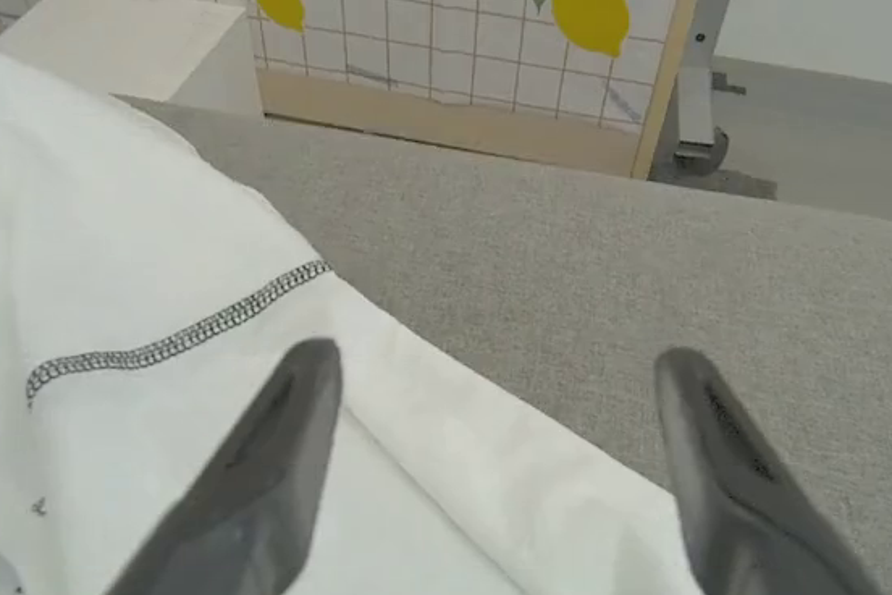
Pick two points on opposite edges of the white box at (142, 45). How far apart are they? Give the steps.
Physical span ≈ 24.6 cm
Edges: (13, 24), (254, 64)
Apparent span = √((254 − 13)² + (64 − 24)²) = 244 px
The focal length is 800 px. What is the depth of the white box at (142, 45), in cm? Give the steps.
Distance = focal length × physical span / apparent span = 800 × 24.6 / 244 = 80.7 cm
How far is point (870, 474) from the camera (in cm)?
26.2
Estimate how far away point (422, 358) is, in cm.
26.9
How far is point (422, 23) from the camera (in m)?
0.833
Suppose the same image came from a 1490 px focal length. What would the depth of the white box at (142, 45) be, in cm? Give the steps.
Distance = focal length × physical span / apparent span = 1490 × 24.6 / 244 = 150.2 cm
